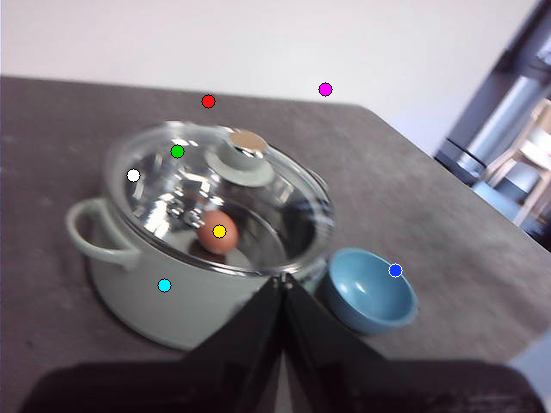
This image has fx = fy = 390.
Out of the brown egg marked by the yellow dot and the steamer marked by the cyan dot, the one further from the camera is the brown egg.
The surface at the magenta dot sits forty-four inches from the camera.
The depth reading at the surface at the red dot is thirty-four inches.
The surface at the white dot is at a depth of fifteen inches.
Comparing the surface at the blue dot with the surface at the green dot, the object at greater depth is the surface at the blue dot.
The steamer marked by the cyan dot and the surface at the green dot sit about seven inches from each other.
